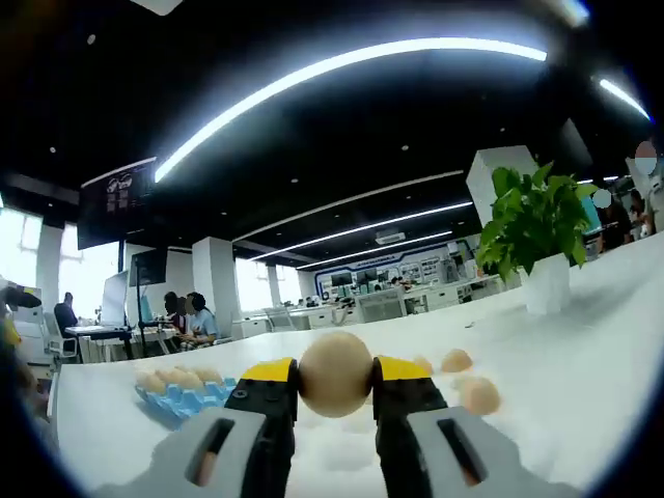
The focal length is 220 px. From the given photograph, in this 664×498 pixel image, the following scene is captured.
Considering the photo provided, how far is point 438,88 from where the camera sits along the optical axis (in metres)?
1.76

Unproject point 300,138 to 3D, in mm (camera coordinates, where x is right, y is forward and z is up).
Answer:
(-435, 2411, 1472)

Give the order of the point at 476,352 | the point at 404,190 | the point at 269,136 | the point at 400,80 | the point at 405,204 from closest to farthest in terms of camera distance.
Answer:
1. the point at 476,352
2. the point at 400,80
3. the point at 269,136
4. the point at 404,190
5. the point at 405,204

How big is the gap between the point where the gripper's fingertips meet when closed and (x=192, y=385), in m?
0.28

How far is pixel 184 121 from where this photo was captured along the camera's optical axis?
5.178 ft

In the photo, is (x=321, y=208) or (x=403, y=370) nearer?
(x=403, y=370)

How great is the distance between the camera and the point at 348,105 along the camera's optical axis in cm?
202.1

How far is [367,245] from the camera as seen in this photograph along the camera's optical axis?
18.173 feet

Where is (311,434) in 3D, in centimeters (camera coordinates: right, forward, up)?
(-2.1, 14.7, -15.9)

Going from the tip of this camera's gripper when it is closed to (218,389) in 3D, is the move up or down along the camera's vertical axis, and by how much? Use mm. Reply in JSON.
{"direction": "down", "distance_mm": 142}

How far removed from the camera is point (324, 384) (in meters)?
0.09

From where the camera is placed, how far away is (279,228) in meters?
4.84

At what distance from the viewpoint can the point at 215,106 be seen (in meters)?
1.57

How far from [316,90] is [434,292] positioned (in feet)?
8.62

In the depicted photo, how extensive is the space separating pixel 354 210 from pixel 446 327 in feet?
13.78

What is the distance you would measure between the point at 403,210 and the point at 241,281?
4445mm

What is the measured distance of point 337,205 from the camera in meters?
4.31

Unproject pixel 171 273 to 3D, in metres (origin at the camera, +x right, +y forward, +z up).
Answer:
(-3.864, 4.103, -0.388)

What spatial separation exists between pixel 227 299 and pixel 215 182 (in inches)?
101.50

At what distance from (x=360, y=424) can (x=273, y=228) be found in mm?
4919

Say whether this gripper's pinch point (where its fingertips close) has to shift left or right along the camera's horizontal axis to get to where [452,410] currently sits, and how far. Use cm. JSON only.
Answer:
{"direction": "right", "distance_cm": 2.9}

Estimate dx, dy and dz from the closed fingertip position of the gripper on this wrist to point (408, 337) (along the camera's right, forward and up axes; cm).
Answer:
(19.8, 44.6, -17.7)

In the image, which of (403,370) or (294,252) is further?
(294,252)

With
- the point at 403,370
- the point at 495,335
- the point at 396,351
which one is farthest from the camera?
the point at 396,351

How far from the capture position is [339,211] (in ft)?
14.95

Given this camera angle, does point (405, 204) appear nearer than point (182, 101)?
No

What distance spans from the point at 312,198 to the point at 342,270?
247.2cm
